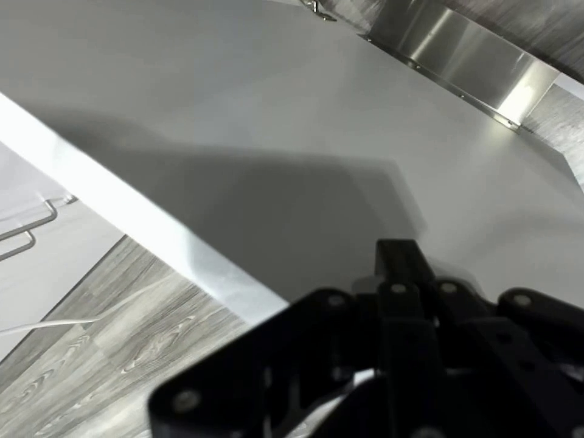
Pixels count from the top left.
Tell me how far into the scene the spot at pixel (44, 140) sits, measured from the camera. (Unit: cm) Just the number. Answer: 16.3
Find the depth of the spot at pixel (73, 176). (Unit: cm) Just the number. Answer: 16.3
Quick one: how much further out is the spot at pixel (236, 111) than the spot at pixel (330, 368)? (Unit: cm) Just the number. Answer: 11.5
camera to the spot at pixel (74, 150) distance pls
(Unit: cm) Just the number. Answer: 16.0
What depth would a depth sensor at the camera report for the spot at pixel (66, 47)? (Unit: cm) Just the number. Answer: 20.6
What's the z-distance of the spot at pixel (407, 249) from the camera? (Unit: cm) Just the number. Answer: 15.6
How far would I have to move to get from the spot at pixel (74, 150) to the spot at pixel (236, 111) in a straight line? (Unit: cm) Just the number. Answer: 9.7
